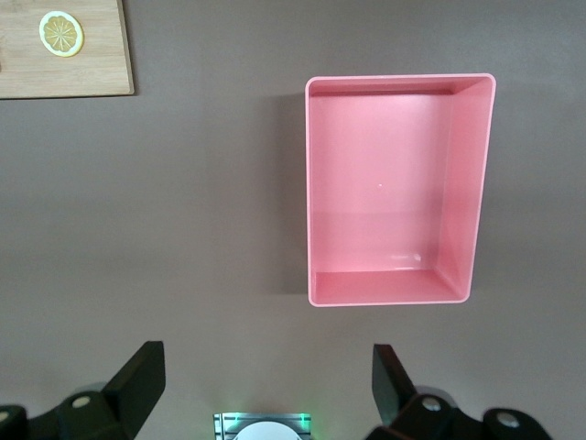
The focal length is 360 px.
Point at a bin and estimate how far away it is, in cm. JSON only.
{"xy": [467, 182], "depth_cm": 51.1}
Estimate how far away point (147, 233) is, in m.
0.60
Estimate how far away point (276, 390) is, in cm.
69.4
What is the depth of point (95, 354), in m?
0.67
